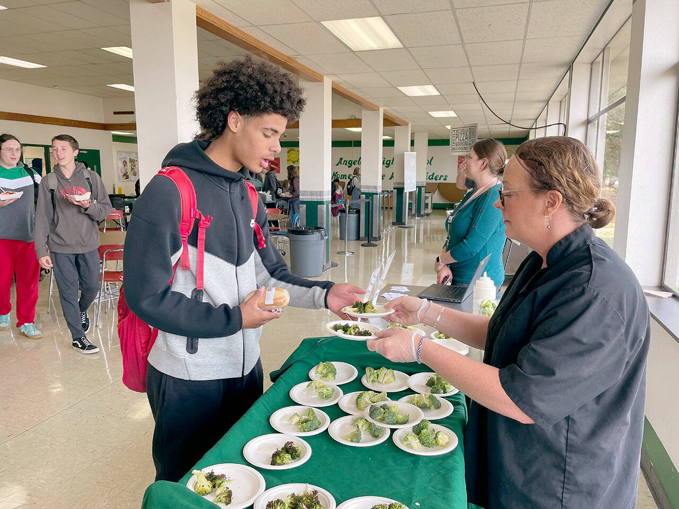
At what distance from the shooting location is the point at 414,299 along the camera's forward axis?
1.73 metres

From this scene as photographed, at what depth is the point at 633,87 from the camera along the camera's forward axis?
3.15 meters

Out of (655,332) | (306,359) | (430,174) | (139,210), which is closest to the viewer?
(139,210)

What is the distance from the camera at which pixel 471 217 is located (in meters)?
3.02

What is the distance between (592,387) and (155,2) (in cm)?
448

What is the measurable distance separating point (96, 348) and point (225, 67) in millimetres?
3454

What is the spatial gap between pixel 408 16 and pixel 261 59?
3740mm

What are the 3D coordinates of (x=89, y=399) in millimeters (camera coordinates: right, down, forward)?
(-1730, 1003, 3213)

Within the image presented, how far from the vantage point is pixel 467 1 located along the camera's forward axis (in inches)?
167

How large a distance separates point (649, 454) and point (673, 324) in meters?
0.74

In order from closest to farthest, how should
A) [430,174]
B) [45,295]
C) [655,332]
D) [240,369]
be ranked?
[240,369] < [655,332] < [45,295] < [430,174]

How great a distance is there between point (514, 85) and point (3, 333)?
803cm

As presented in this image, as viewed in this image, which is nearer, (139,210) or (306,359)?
(139,210)

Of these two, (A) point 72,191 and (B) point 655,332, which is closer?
(B) point 655,332

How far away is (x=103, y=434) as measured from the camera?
279cm

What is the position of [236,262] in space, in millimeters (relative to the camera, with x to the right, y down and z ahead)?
(-329, 26, 1480)

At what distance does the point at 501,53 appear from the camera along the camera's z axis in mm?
5984

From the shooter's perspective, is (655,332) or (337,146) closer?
(655,332)

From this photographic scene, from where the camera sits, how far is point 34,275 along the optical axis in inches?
173

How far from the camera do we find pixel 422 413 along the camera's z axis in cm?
141

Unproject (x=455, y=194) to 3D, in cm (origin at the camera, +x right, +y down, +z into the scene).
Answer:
(536, -276, 2150)

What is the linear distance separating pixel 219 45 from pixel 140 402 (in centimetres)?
499

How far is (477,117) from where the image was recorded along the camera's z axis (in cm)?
1277
